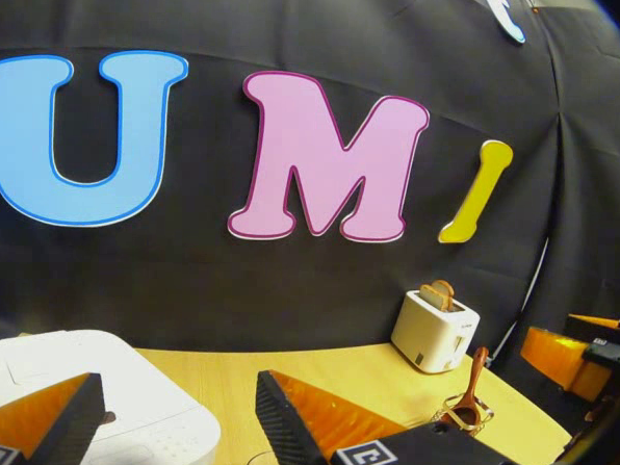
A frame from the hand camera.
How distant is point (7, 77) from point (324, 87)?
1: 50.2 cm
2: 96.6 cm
1
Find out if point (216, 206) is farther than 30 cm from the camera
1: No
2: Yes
2
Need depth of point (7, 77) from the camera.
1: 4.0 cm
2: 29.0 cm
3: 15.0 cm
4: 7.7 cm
2
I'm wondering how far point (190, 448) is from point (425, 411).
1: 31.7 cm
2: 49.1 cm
2
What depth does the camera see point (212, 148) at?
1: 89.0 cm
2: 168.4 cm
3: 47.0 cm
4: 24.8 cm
3
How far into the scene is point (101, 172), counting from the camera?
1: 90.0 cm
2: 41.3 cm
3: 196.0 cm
2
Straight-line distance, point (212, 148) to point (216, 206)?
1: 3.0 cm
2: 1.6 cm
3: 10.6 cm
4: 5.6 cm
3
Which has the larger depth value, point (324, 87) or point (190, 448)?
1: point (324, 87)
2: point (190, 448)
1
